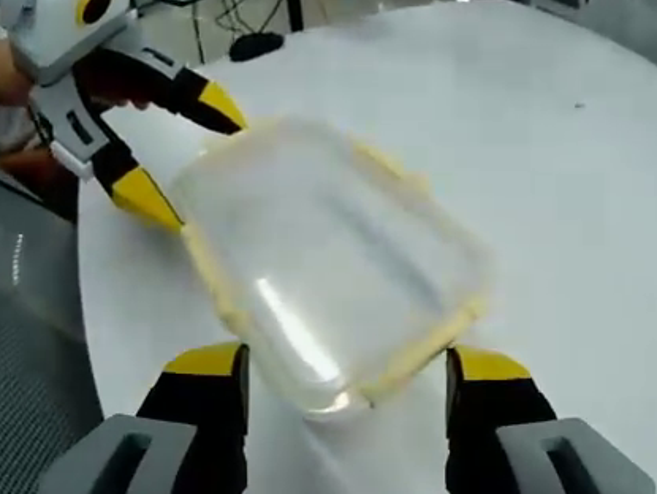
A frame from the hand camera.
Please report the distance between the lens and the spot at pixel column 616, row 238. [cm]
20.6cm
I need to know: is the spot at pixel column 591, row 87 over 17cm from the camera?
yes
If I'm looking through this camera, how far away is the spot at pixel column 236, row 155? [cm]
21.5cm
Please tell me the depth of the spot at pixel column 143, row 296 as seen from the camera. [cm]
22.8cm
Depth estimate for the spot at pixel column 143, row 108, please. [cm]
20.9cm
Compare the spot at pixel column 133, row 171 with the spot at pixel column 189, row 279: which one is closer to the camera?
the spot at pixel column 133, row 171
